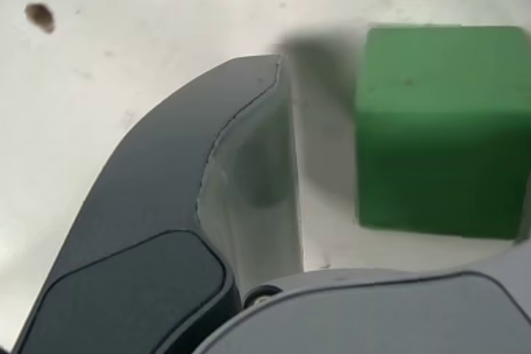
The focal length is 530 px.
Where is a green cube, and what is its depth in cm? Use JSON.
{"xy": [448, 95], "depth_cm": 11.3}
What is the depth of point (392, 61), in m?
0.127
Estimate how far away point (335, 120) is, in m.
0.168
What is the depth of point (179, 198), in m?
0.082
